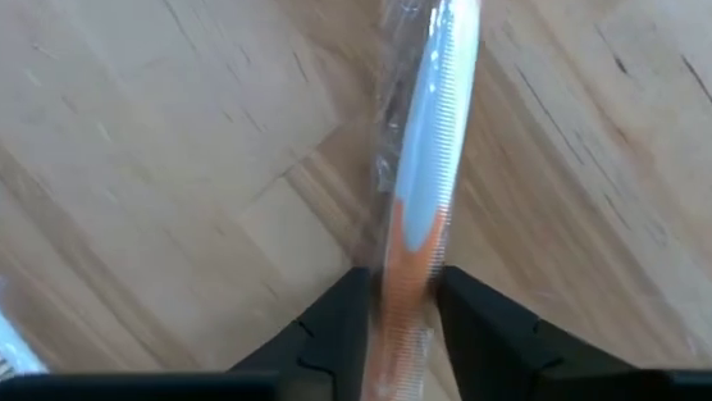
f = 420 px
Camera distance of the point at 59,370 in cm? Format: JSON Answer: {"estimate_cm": 11.5}
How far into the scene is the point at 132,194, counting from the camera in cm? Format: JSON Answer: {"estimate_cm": 11.0}
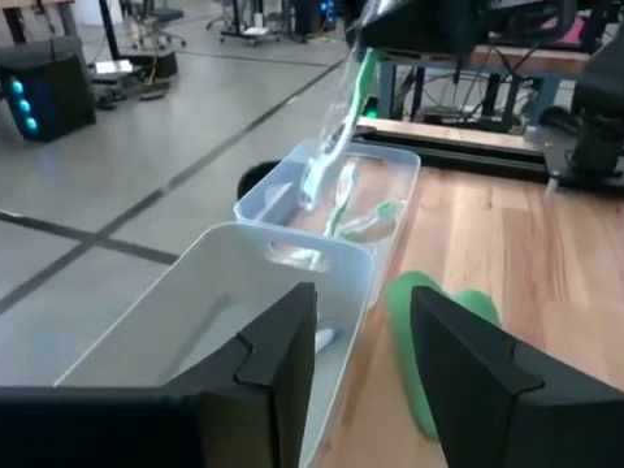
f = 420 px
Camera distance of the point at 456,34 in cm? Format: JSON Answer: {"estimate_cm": 28.0}
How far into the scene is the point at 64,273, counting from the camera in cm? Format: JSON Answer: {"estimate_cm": 179.3}
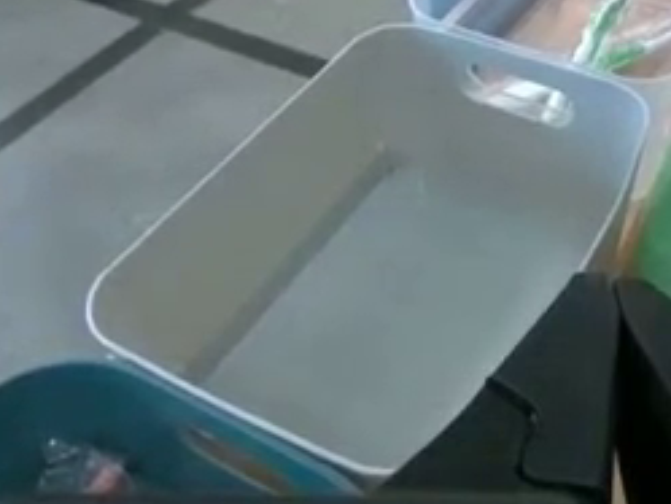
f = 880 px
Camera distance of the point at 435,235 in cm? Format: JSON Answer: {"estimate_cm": 40.9}
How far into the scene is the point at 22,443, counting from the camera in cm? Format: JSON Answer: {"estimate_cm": 29.9}
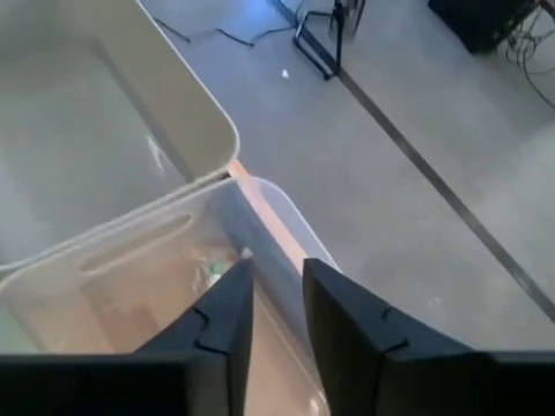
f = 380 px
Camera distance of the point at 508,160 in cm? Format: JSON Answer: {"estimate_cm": 194.4}
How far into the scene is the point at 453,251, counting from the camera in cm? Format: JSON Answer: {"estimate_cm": 152.6}
